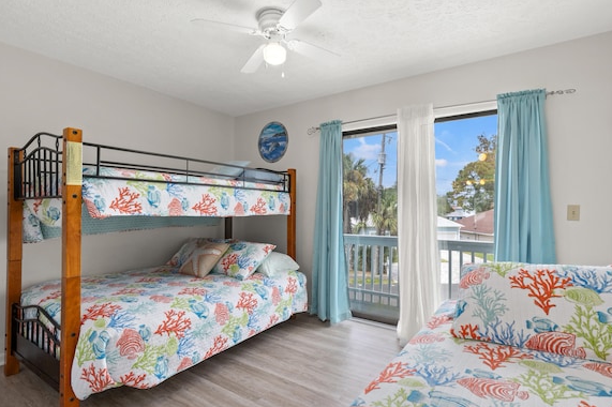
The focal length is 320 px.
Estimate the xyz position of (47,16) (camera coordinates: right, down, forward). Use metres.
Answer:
(-1.66, -1.20, 2.11)

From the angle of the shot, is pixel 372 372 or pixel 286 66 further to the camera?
pixel 286 66

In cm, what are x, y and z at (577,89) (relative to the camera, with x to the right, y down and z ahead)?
(195, -82, 222)

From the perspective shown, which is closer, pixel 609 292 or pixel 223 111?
pixel 609 292

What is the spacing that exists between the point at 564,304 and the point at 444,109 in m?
1.94

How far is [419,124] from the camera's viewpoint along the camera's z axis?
2834 mm

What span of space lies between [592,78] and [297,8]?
2.13 meters

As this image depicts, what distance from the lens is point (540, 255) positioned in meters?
2.25

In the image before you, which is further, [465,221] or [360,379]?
[465,221]

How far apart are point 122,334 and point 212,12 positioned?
2.01 meters

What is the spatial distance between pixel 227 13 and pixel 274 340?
8.59 feet

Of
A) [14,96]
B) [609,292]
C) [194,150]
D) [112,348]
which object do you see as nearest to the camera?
[609,292]

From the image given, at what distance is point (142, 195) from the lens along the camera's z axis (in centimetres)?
208

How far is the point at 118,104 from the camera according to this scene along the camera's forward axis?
312 centimetres

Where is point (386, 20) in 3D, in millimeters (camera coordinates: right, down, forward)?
(531, -1200, 2082)

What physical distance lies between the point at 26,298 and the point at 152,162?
1.65 meters

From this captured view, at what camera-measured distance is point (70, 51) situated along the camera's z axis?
258 centimetres

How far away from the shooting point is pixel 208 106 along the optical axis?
3906mm

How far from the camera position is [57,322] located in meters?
1.92

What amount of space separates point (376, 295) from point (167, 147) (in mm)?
2854

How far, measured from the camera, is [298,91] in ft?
11.0

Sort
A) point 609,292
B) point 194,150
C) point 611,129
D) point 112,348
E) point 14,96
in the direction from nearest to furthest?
point 609,292
point 112,348
point 611,129
point 14,96
point 194,150

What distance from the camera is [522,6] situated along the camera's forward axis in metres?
1.91
